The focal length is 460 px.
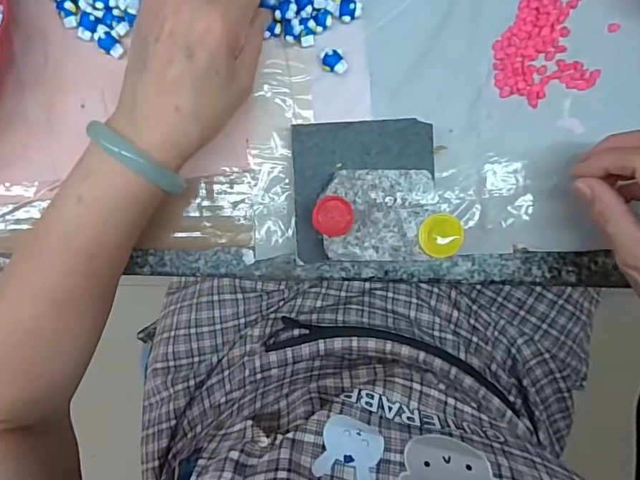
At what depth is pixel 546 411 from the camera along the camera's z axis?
1.557 ft

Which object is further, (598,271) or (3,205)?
(598,271)

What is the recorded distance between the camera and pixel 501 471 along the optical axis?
24.9 centimetres

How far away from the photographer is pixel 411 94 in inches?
13.55

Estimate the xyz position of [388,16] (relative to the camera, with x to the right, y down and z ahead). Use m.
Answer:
(0.048, -0.161, 0.337)

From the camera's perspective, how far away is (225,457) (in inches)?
9.47

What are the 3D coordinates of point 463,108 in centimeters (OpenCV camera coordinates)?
(10.4, -9.6, 34.6)

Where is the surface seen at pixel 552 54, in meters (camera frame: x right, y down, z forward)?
(0.165, -0.133, 0.346)

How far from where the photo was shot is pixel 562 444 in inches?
19.28

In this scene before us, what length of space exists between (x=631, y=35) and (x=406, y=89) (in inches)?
6.42

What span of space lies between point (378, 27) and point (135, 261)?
24.9cm

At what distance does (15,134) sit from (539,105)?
38.5 centimetres

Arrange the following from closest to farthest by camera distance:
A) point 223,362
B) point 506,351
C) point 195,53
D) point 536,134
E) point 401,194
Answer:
1. point 195,53
2. point 401,194
3. point 536,134
4. point 223,362
5. point 506,351

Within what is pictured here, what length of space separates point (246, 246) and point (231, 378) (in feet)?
0.430

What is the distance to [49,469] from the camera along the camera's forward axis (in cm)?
28.3

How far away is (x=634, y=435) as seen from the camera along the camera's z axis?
1.571 feet

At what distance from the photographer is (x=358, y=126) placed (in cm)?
32.2

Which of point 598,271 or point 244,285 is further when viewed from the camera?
point 244,285

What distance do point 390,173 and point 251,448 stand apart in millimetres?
187

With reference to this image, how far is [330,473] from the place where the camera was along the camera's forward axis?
237mm

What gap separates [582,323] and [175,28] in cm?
44.9

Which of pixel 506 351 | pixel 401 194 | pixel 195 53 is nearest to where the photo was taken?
pixel 195 53

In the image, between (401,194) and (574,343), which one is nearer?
(401,194)
